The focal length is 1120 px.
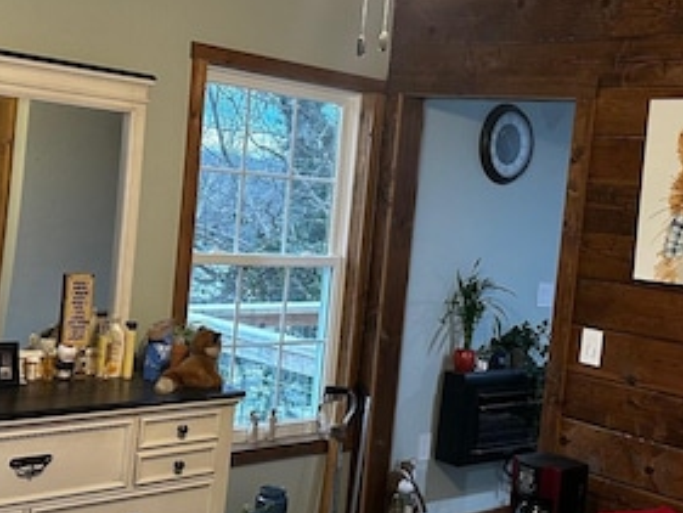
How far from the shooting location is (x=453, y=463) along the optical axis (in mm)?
5082

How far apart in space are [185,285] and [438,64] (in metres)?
1.30

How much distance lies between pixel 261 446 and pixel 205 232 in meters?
0.85

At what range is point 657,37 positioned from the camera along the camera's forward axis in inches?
144

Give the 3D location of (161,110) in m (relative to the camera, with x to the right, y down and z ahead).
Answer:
(-0.62, -0.51, 3.93)

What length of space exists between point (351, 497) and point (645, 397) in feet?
4.87

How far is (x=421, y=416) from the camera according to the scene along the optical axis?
4993 mm

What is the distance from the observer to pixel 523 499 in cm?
360

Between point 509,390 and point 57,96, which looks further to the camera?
point 509,390

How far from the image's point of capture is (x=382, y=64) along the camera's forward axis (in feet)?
14.9

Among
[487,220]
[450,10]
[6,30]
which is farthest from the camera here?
[487,220]

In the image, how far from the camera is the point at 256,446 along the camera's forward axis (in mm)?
4315

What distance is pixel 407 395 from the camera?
4894mm

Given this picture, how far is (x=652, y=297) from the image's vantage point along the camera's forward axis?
3637mm

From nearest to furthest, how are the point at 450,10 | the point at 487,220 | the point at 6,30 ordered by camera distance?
1. the point at 6,30
2. the point at 450,10
3. the point at 487,220

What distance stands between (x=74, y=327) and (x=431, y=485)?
6.76 ft

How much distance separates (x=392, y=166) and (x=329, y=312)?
649 millimetres

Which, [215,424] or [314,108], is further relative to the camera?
[314,108]

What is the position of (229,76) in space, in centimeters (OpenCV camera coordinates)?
(-41, -67, 417)

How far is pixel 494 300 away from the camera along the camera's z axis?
5227 mm

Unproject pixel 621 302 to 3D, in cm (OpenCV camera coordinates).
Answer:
(94, 16, 374)

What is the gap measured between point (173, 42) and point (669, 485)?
7.35 feet
